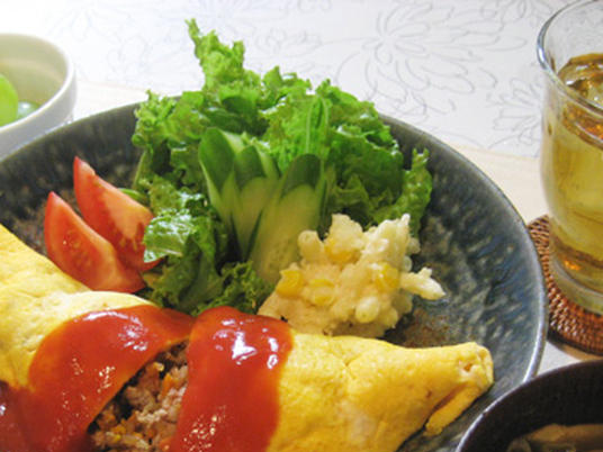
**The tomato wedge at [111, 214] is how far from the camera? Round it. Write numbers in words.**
forty-four centimetres

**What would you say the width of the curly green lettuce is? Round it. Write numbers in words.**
eleven centimetres

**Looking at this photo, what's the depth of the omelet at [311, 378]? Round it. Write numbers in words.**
thirty-eight centimetres

